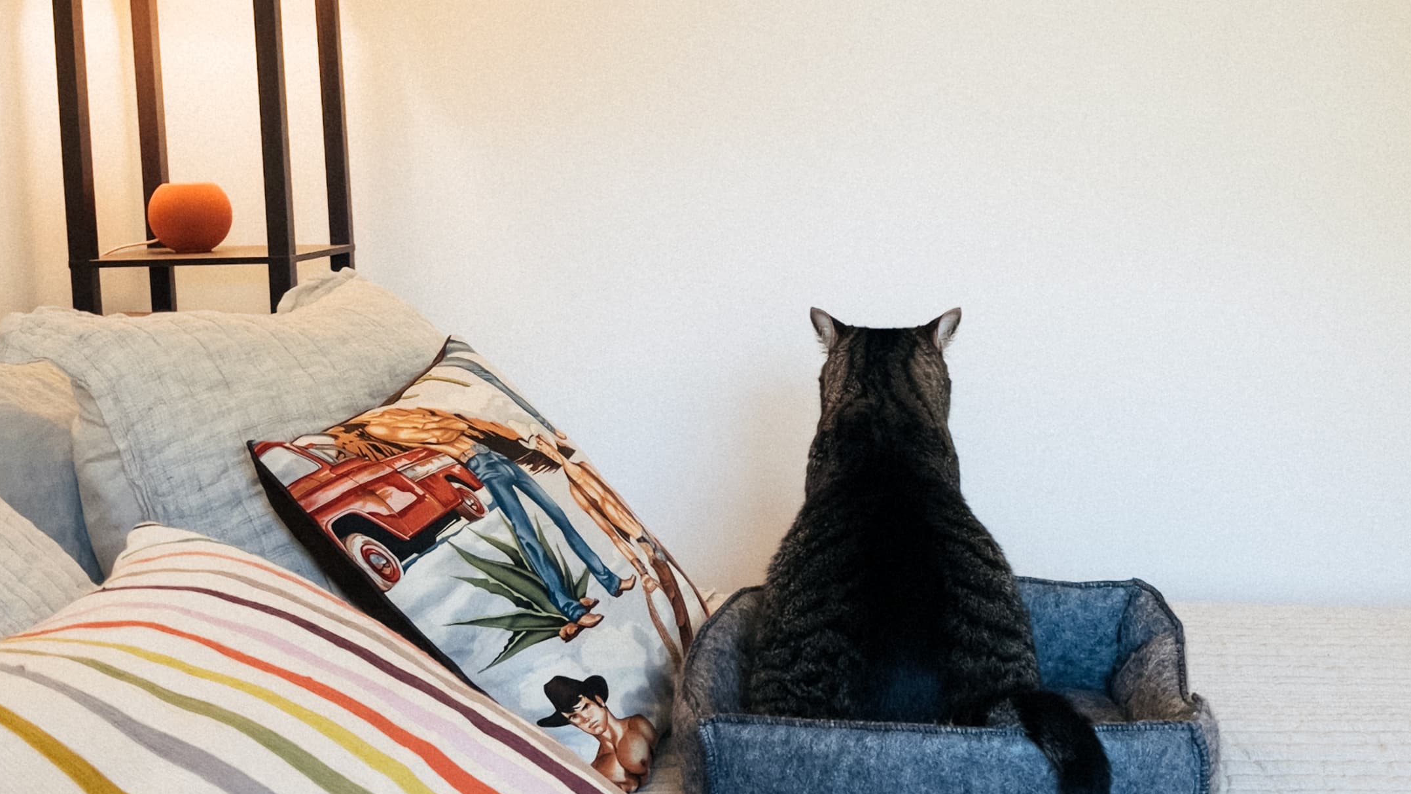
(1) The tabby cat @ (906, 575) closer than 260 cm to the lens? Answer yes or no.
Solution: Yes.
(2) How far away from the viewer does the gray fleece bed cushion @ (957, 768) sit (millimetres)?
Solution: 1315 mm.
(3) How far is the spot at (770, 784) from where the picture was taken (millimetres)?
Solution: 1318 mm.
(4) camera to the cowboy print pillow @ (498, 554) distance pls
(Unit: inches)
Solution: 55.6 in.
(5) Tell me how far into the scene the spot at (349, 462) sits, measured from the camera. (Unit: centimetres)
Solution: 139.1 cm.
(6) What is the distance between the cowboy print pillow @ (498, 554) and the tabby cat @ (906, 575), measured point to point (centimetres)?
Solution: 34.5 cm.
